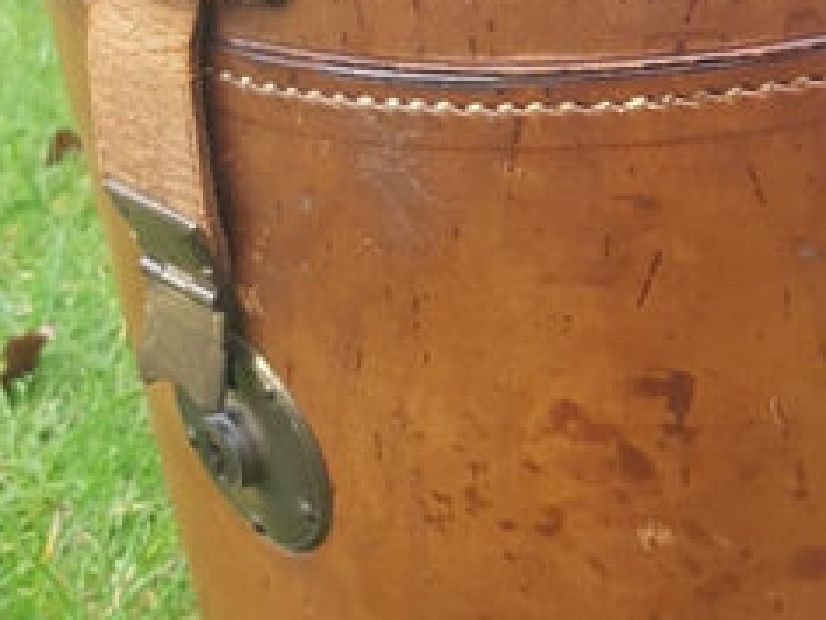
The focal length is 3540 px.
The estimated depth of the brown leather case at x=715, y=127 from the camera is 55.1 centimetres.
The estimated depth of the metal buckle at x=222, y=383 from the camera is 60.9 centimetres.
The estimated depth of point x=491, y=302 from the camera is 57.3 centimetres.
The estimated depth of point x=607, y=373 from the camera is 57.1 centimetres.
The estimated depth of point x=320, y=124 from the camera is 57.3 centimetres.
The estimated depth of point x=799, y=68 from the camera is 54.6 centimetres.
